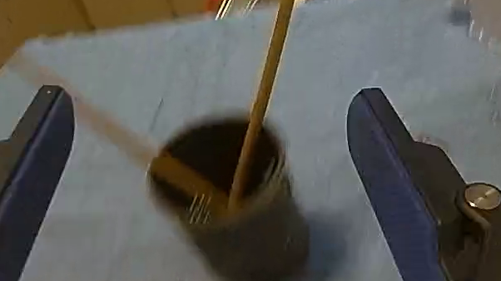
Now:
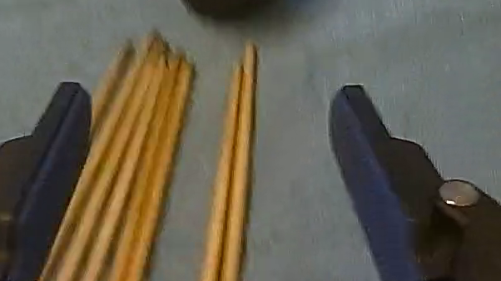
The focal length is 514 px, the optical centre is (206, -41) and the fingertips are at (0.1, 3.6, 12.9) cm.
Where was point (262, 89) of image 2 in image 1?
out of view
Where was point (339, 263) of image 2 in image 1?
out of view
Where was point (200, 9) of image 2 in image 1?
[222, 275]
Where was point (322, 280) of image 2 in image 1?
out of view
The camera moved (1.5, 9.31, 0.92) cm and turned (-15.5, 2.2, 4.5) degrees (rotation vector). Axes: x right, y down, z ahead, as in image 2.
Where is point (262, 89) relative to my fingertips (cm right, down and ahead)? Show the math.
Same point in image 1: out of view, so can't triangulate
Estimated depth: about 27.4 cm
Right of the camera: about 3.1 cm
Down from the camera: about 7.1 cm
From the fingertips = (right, down, depth) - fingertips = (3.1, 7.1, 27.4) - (0.1, 3.6, 12.9) = (3.0, 3.5, 14.5) cm
Between the fingers? no
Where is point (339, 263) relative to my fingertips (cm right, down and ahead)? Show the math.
Same point in image 1: out of view, so can't triangulate
Estimated depth: about 18.9 cm
Right of the camera: about 5.8 cm
Down from the camera: about 13.2 cm
From the fingertips = (right, down, depth) - fingertips = (5.8, 13.2, 18.9) - (0.1, 3.6, 12.9) = (5.7, 9.6, 6.0) cm
Between the fingers? no
